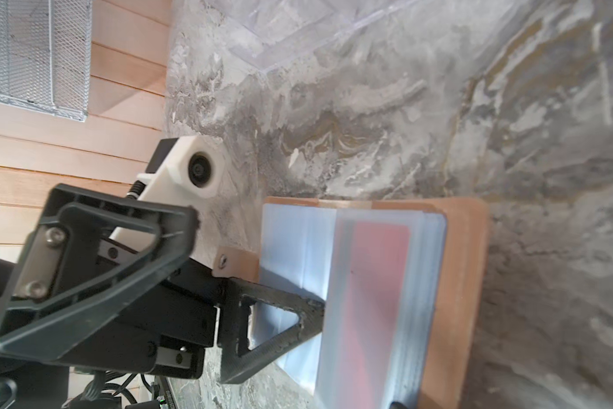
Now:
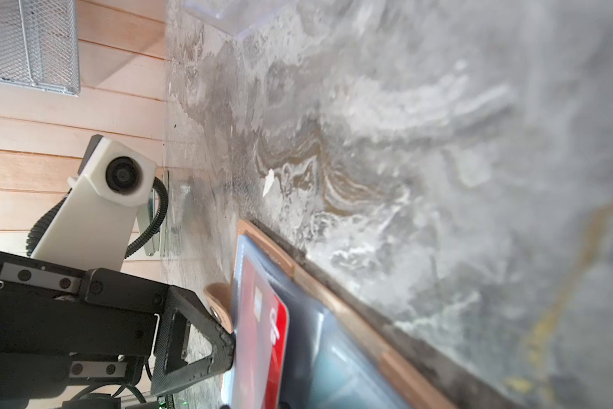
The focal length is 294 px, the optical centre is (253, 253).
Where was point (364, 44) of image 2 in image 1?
[358, 69]
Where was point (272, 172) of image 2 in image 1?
[297, 150]
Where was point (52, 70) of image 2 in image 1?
[64, 98]
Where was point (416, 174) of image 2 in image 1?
[389, 123]
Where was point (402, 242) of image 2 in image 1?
[385, 156]
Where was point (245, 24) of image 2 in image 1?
[271, 62]
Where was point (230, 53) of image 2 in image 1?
[254, 82]
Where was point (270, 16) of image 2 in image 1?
[292, 57]
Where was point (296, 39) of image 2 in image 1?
[314, 69]
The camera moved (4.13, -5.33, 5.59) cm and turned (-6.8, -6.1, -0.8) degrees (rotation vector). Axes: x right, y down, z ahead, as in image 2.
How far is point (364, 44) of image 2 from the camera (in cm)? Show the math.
In image 1: (358, 69)
Lens distortion: small, but non-square pixels can throw off triangulation
Depth by eye ~ 7.4 cm
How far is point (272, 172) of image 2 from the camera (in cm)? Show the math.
In image 1: (297, 150)
Lens distortion: small, but non-square pixels can throw off triangulation
Depth by eye ~ 12.3 cm
